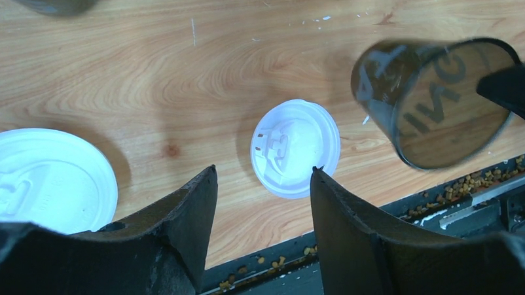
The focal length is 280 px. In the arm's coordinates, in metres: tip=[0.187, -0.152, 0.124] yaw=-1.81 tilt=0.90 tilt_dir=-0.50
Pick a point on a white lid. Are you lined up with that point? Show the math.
White lid: at (296, 137)
Going straight down, the gripper lands at: (224, 155)
Error right in the image ≈ 0.069 m
Error up in the image ≈ 0.017 m
Image right, in the arm's axes = (cos(yaw), sin(yaw)) = (cos(-1.81), sin(-1.81)) = (-0.237, -0.972)
Image up, in the arm's axes = (-sin(yaw), cos(yaw)) = (0.972, -0.237)
Move = error right · image right + error up · image up = 0.069 · (-0.237, -0.972) + 0.017 · (0.972, -0.237) = (0.000, -0.071) m
Goal = tip + move = (0.187, -0.152) + (0.000, -0.071) = (0.187, -0.223) m
Length of the move = √(0.000² + (-0.071)²) = 0.071 m
Lined up (within 0.02 m)? 0.071 ≥ 0.02, so no
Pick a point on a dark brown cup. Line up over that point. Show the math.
Dark brown cup: at (416, 77)
Going straight down, the gripper lands at: (224, 155)
Error right in the image ≈ 0.087 m
Error up in the image ≈ 0.055 m
Image right, in the arm's axes = (cos(yaw), sin(yaw)) = (cos(-1.81), sin(-1.81)) = (-0.237, -0.972)
Image up, in the arm's axes = (-sin(yaw), cos(yaw)) = (0.972, -0.237)
Move = error right · image right + error up · image up = 0.087 · (-0.237, -0.972) + 0.055 · (0.972, -0.237) = (0.033, -0.098) m
Goal = tip + move = (0.187, -0.152) + (0.033, -0.098) = (0.220, -0.250) m
Length of the move = √(0.033² + (-0.098)²) = 0.103 m
Lined up before moving (within 0.02 m)? 0.103 ≥ 0.02, so no
